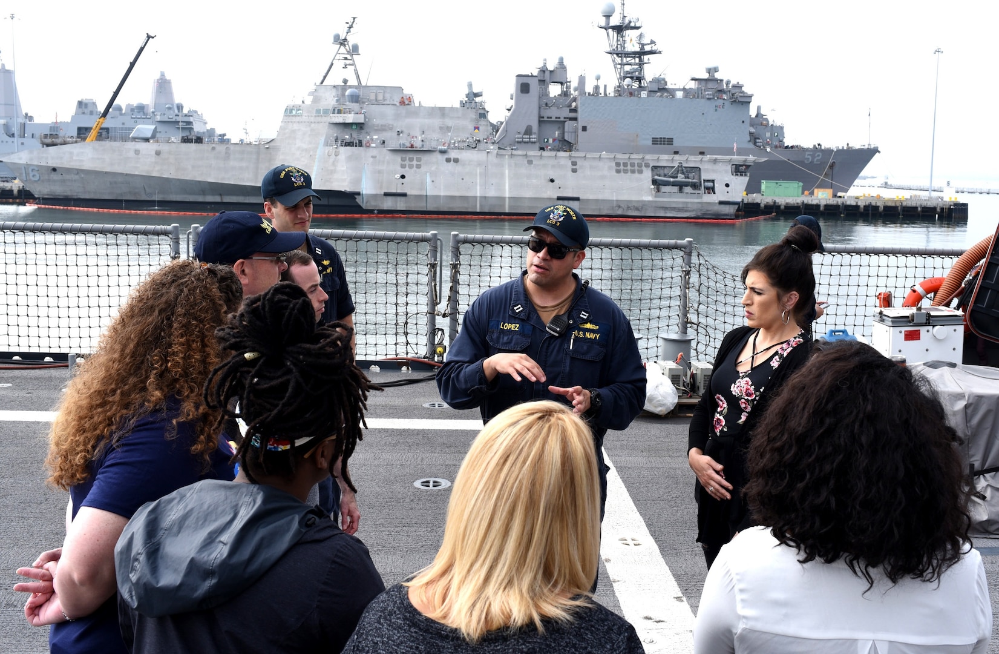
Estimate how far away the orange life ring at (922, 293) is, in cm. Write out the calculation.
Endpoints: (901, 305), (942, 276)
Actual size ≈ 35.6 cm
Size in the image = sqrt((942 - 901)^2 + (305 - 276)^2) = 50 px
Focal length ≈ 780 px
Distance from the camera = focal length * actual size / size in the image = 780 * 35.6 / 50 = 555.4 cm
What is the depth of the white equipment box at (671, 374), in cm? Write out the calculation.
Endpoints: (658, 360), (684, 387)
Actual size ≈ 29.1 cm
Size in the image = sqrt((684 - 658)^2 + (387 - 360)^2) = 37 px
Distance from the camera = focal length * actual size / size in the image = 780 * 29.1 / 37 = 613.5 cm
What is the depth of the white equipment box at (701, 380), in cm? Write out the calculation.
Endpoints: (701, 361), (700, 396)
Actual size ≈ 26.6 cm
Size in the image = sqrt((701 - 700)^2 + (396 - 361)^2) = 35 px
Distance from the camera = focal length * actual size / size in the image = 780 * 26.6 / 35 = 592.8 cm
